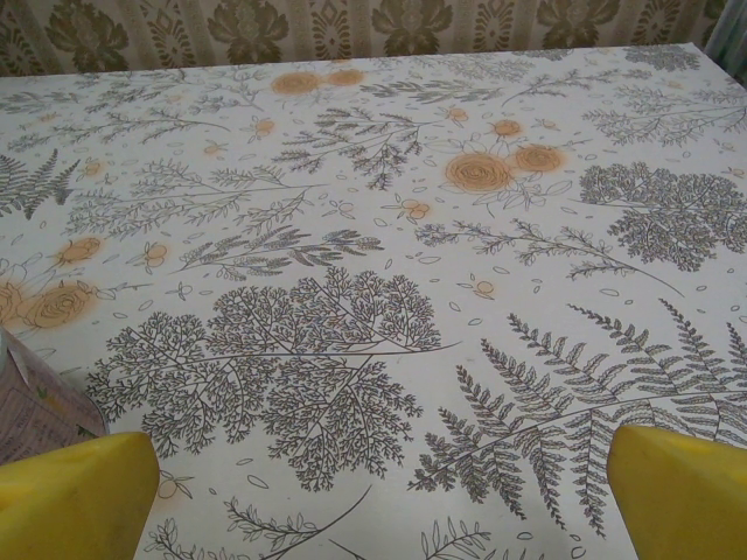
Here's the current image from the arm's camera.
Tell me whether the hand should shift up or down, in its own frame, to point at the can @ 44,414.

You'd move down.

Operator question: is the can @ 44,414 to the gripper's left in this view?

Yes

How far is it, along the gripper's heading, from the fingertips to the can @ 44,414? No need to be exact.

I'd say 0.04 m.

